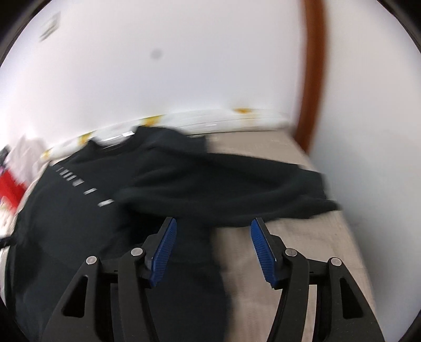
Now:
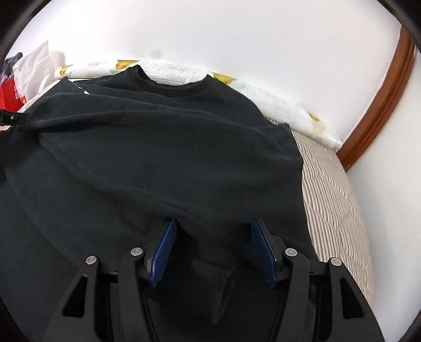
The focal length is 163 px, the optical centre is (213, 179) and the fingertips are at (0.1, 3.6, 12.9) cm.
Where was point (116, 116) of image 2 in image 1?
[87, 186]
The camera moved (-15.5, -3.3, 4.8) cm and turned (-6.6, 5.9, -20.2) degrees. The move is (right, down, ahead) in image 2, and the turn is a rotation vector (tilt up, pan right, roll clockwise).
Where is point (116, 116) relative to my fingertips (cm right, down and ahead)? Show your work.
Same point in image 1: (87, 186)
Lens distortion: too large to triangulate
Depth ≈ 16.0 cm
Right of the camera ≈ -11.7 cm
Down from the camera ≈ -7.5 cm
From the fingertips = (right, down, depth) − fingertips = (-11.7, -7.5, 16.0) − (0.1, 3.6, 12.9) = (-11.8, -11.1, 3.1) cm
Between the fingers? no
